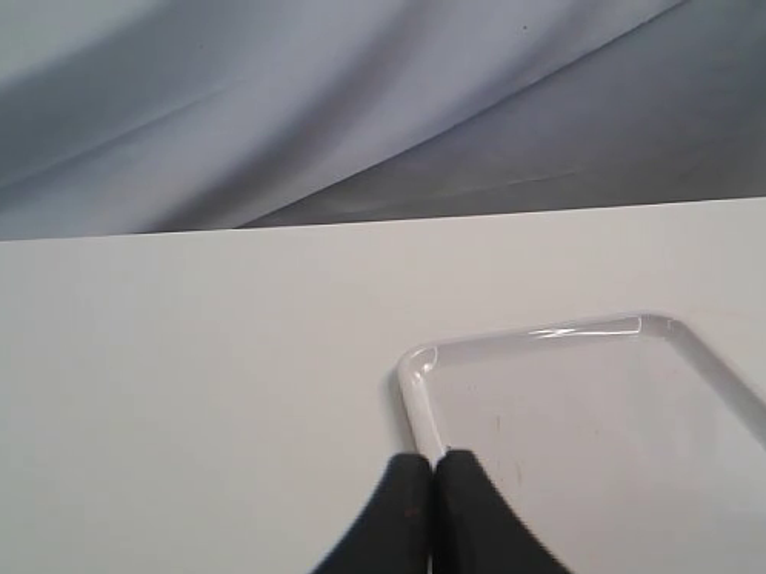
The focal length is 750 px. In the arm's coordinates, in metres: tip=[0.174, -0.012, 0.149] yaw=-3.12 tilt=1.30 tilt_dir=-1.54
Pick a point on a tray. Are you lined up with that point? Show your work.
Tray: at (680, 496)
Spot straight below the gripper: below the image
Error right in the image ~ 0.115 m
Error up in the image ~ 0.175 m
Image right, in the arm's axes = (cos(yaw), sin(yaw)) = (cos(-3.12), sin(-3.12)) = (-1.000, -0.022)
Image up, in the arm's axes = (-sin(yaw), cos(yaw)) = (0.022, -1.000)
Move = error right * image right + error up * image up = 0.115 * (-1.000, -0.022) + 0.175 * (0.022, -1.000) = (-0.111, -0.178) m
New position = tip + move = (0.174, -0.012) + (-0.111, -0.178) = (0.063, -0.190) m
Length of the move = sqrt((-0.111)**2 + (-0.178)**2) = 0.210 m
Lined up (within 0.02 m)? 0.210 >= 0.02, so no
